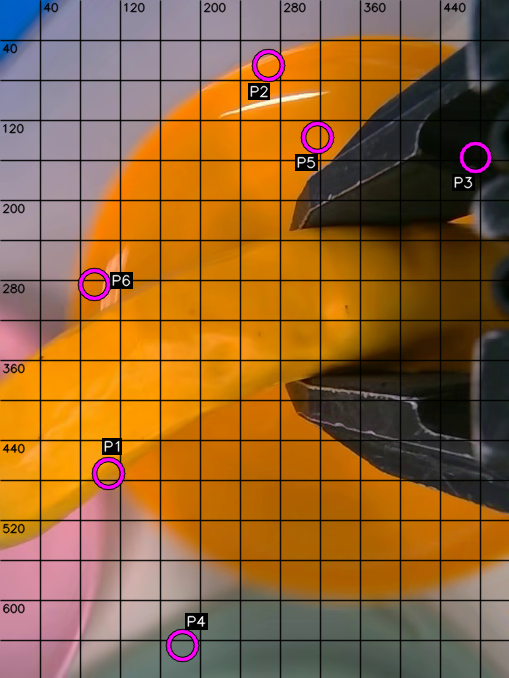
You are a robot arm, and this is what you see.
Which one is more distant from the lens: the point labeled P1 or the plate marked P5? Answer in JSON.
{"result": "plate marked P5"}
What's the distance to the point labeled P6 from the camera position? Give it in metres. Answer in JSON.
{"result_m": 0.174}
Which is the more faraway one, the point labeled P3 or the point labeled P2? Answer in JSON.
{"result": "point labeled P2"}
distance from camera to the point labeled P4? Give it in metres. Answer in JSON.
{"result_m": 0.168}
